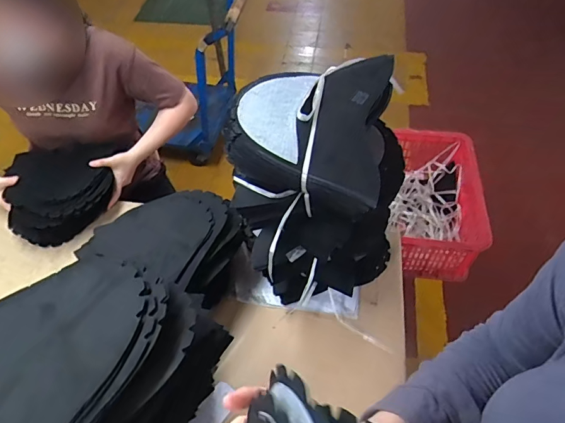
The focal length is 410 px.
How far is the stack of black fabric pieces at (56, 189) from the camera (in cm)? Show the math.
Opposite edges: (3, 193), (112, 193)
True size ≈ 27.0 cm
Size in pixels = 112 - 3 = 109 px
Depth = focal length × true size / size in pixels = 410 × 27.0 / 109 = 101.6 cm
